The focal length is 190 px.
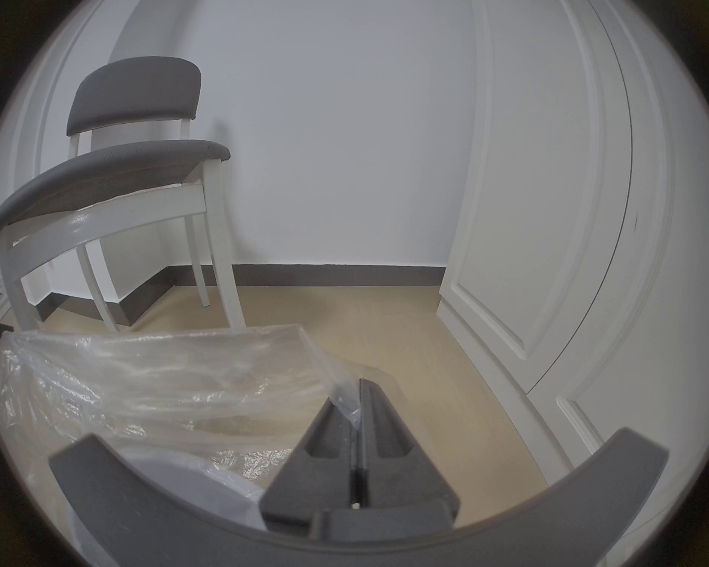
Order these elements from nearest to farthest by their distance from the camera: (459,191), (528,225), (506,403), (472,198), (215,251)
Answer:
(215,251) → (528,225) → (506,403) → (472,198) → (459,191)

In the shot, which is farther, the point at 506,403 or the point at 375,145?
the point at 375,145

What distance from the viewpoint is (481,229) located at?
41.7cm

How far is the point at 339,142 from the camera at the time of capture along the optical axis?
534mm

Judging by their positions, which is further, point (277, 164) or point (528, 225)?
point (277, 164)

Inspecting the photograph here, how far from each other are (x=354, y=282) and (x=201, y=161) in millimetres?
650

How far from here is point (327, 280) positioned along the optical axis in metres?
0.757

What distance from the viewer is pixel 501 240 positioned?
0.357 metres

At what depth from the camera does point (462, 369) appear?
43.8 cm

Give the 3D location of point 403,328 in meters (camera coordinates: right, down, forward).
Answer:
(0.150, 0.139, 0.575)

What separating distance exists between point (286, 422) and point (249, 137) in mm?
766

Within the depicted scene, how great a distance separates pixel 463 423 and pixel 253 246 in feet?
2.633

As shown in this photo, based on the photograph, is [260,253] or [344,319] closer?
[344,319]

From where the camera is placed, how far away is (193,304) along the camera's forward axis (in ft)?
1.855

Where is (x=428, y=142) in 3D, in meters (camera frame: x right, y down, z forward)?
(0.261, -0.494, 0.562)

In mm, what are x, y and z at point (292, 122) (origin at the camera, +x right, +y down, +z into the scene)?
(-194, -507, 481)

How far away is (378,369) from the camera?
0.427m

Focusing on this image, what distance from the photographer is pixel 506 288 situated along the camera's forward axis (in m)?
0.347

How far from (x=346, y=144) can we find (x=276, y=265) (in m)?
0.488

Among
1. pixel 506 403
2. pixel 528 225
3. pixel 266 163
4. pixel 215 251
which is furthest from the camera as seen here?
pixel 266 163

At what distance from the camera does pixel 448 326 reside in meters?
0.578

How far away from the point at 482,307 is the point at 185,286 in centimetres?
105.2

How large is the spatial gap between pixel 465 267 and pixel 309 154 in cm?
58.2
